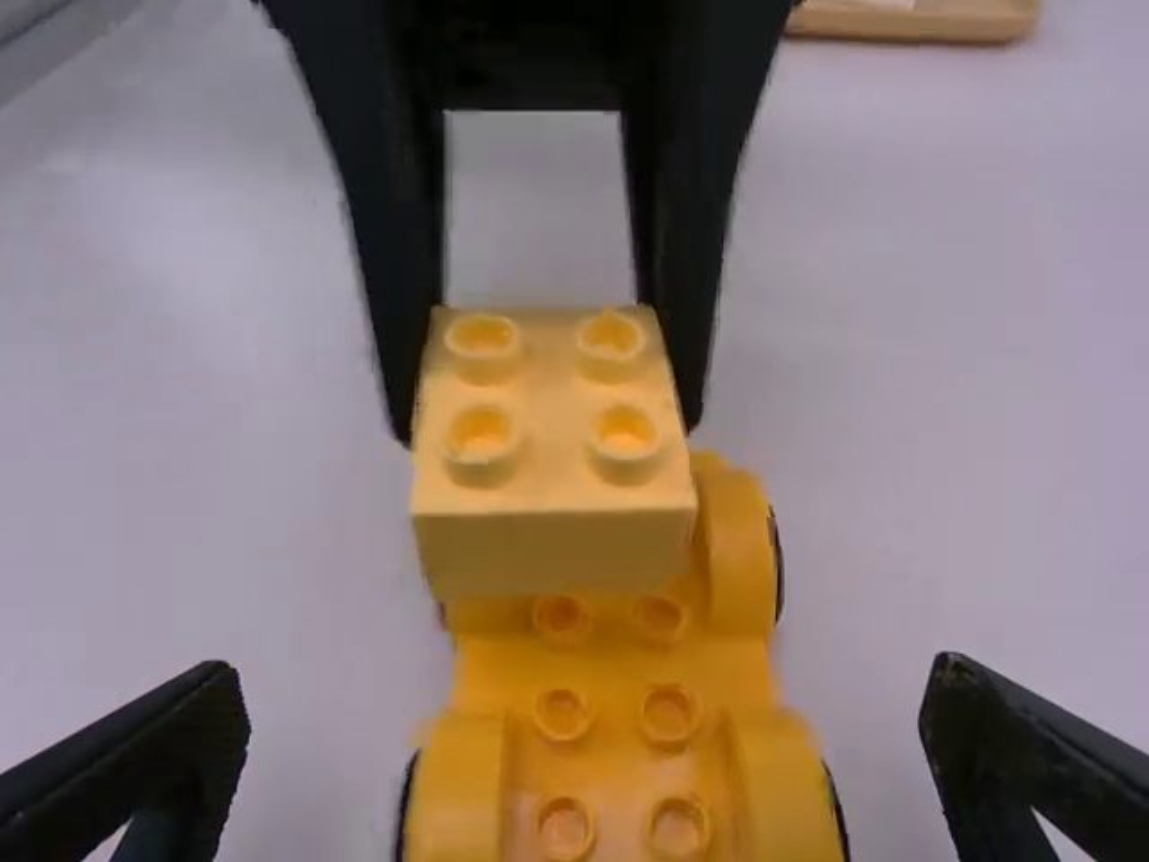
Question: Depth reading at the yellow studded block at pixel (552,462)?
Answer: 0.08 metres

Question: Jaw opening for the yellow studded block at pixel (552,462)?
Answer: 0.03 metres

